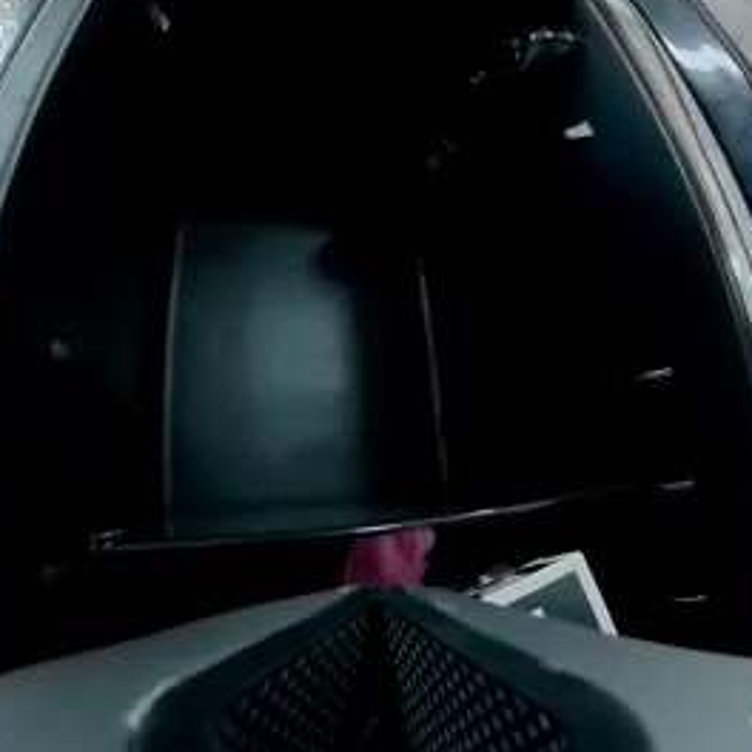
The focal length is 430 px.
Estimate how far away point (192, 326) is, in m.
0.39
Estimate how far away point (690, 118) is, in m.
0.22
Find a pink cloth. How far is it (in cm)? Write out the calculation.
Pixel: (394, 559)
Edge pixels: (348, 556), (428, 556)
Apparent size = 428 - 348 = 80 px
Physical size ≈ 6.4 cm
Distance from the camera = focal length * physical size / apparent size = 430 * 6.4 / 80 = 34.4 cm
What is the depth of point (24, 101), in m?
0.08
